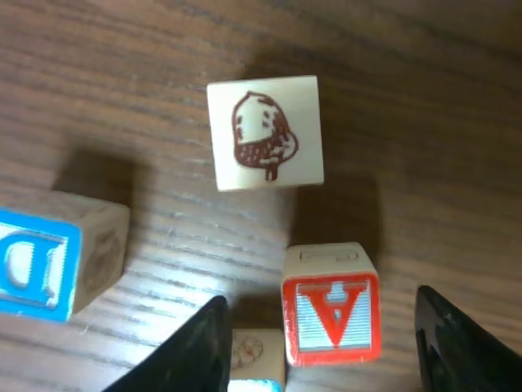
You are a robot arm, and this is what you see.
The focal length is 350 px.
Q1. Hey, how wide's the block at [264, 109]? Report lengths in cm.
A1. 2.9

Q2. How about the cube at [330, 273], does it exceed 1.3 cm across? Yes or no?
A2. Yes.

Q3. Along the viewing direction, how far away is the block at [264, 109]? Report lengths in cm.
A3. 9.5

